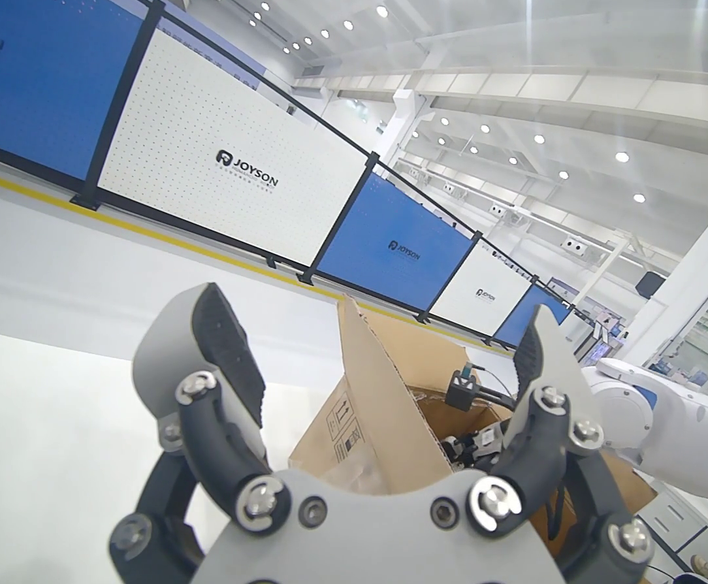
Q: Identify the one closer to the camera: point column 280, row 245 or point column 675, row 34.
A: point column 280, row 245
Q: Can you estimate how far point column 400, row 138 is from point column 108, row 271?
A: approximately 8.37 m
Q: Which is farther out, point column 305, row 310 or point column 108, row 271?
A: point column 305, row 310
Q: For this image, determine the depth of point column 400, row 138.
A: approximately 8.42 m
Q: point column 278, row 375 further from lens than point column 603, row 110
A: nope
